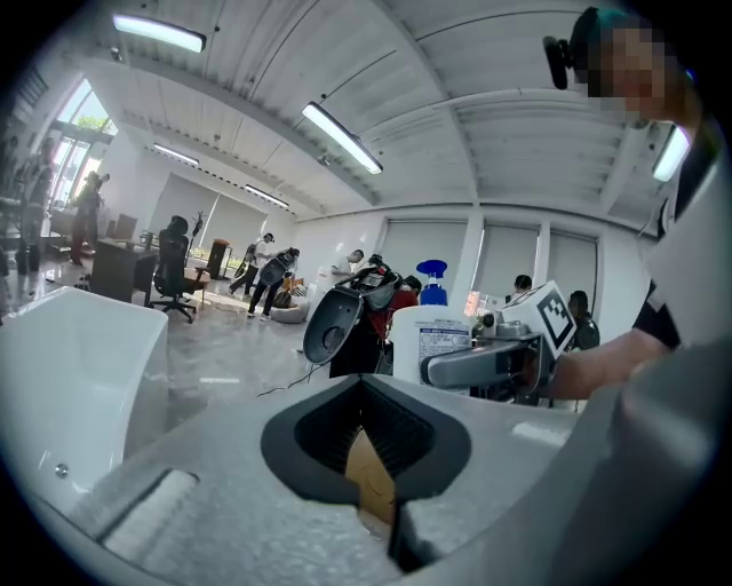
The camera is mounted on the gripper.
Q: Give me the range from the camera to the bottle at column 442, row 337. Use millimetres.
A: 150
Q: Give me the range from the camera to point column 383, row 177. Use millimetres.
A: 2533
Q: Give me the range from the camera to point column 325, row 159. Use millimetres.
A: 1926
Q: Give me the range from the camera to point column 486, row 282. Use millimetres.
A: 2049
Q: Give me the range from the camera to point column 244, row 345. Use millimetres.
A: 1735
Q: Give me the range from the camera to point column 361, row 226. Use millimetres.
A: 3536
